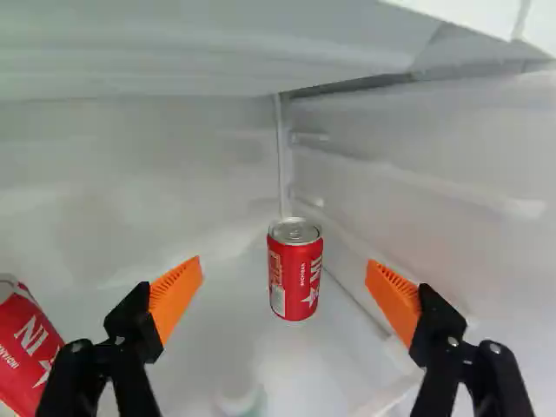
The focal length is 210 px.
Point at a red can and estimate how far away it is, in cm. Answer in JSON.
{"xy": [294, 239], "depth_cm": 19.6}
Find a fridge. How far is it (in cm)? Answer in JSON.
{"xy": [168, 126], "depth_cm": 26.1}
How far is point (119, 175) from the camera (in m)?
0.26
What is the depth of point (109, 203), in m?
0.26
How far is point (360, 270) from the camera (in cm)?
23.6
